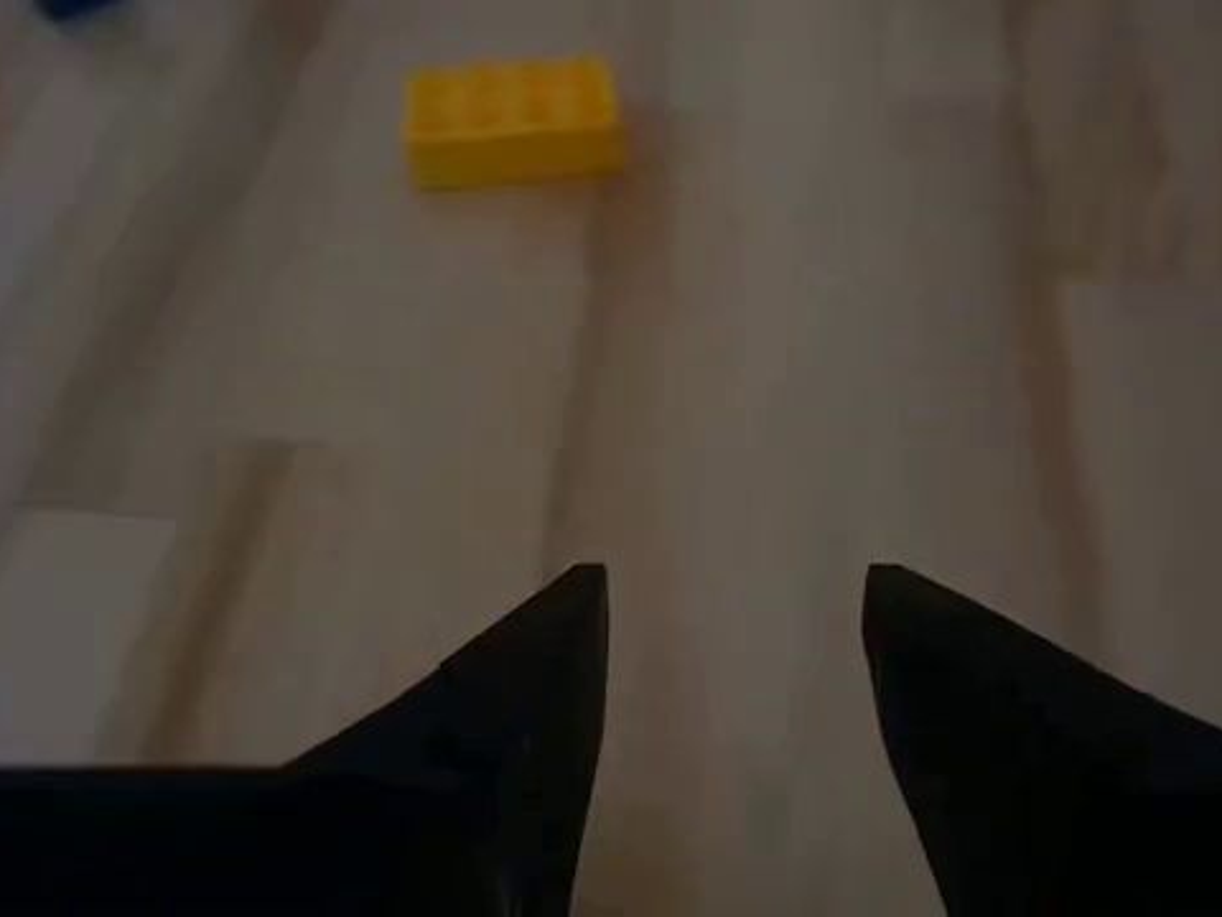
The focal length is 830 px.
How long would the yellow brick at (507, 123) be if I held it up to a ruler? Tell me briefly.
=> It's 64 millimetres long.
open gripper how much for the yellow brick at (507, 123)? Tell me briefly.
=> Probably around 36 millimetres.
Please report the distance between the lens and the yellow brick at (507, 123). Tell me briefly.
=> The yellow brick at (507, 123) sits about 247 millimetres away.
